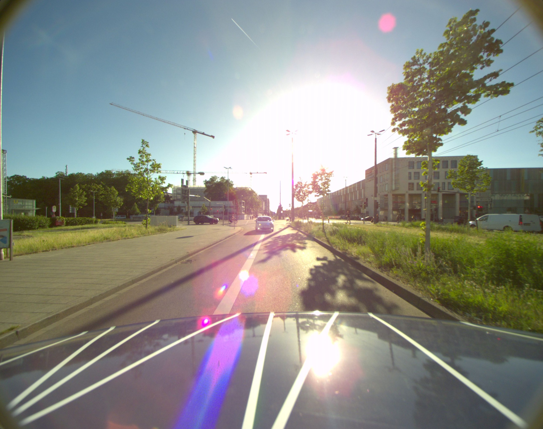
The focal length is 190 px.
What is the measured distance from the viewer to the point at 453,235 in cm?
1256

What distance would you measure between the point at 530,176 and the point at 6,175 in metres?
121

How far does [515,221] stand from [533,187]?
77.8 metres

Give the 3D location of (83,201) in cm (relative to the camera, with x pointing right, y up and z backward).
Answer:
(-3233, 263, -3256)

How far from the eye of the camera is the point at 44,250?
7.42 m

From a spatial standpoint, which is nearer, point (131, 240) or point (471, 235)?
point (131, 240)

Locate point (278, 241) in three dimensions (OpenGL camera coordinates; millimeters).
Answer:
(398, -1549, -11962)

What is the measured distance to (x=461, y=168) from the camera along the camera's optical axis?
14675 mm

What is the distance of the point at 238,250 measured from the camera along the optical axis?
943 centimetres

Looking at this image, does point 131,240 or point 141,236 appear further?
point 141,236

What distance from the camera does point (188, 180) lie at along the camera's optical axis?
33401mm

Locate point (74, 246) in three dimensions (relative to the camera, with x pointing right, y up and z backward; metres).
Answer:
(-8.70, -1.33, -8.38)

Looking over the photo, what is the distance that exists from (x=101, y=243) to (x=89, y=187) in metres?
96.8

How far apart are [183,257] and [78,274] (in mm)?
2891

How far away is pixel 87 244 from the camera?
905 cm

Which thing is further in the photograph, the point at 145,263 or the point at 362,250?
the point at 362,250

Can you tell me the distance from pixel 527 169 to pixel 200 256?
104 metres

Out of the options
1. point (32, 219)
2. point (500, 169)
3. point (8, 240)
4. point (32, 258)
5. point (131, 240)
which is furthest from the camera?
point (500, 169)

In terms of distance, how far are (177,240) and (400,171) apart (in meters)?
71.8

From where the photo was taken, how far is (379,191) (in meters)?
69.8

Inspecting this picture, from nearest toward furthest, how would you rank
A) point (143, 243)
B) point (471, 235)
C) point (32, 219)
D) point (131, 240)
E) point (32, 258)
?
point (32, 258) < point (143, 243) < point (131, 240) < point (471, 235) < point (32, 219)

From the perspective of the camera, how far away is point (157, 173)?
54.9 ft

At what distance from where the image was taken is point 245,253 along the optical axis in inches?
332
